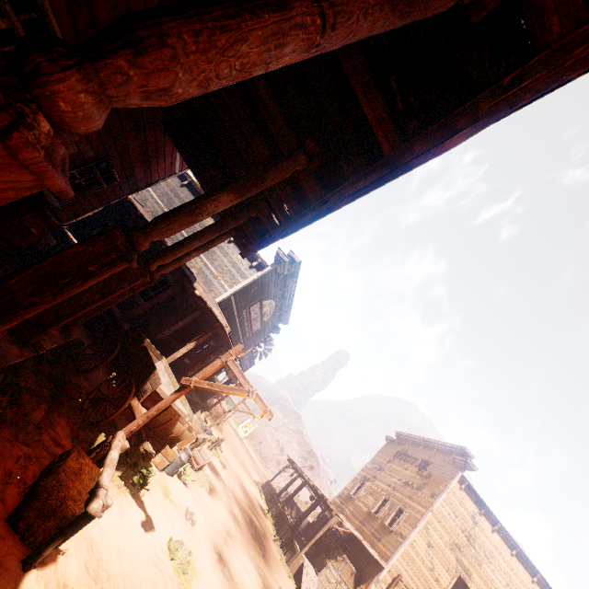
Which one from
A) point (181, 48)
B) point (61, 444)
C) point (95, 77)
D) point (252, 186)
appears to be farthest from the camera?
point (61, 444)

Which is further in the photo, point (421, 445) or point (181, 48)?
point (421, 445)

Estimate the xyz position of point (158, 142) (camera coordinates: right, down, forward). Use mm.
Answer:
(-3162, -3548, 6859)

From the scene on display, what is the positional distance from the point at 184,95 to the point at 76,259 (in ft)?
6.58

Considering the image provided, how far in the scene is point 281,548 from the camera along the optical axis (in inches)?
655

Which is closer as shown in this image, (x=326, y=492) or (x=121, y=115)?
(x=121, y=115)

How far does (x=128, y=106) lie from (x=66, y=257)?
1945 mm

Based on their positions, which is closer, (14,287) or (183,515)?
(14,287)

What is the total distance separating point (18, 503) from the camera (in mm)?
3543

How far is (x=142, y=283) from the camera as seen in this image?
5.72 meters

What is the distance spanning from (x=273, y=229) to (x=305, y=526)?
93.2ft

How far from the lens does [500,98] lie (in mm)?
1228

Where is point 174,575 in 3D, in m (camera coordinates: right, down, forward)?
(-2.26, 5.30, 5.55)

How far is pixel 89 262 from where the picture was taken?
2.33m

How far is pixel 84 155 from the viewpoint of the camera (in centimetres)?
578

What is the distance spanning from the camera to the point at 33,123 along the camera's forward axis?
63cm

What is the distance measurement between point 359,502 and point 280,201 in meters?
26.1

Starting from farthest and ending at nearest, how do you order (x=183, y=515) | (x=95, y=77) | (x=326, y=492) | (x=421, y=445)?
(x=326, y=492) → (x=421, y=445) → (x=183, y=515) → (x=95, y=77)

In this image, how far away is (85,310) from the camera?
3986 millimetres

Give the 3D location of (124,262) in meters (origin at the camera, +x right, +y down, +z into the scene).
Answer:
(-1.41, -0.26, 2.45)

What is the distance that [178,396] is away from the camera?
5.77 m

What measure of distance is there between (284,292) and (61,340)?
13.6 meters

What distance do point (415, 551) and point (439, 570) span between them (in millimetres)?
1689
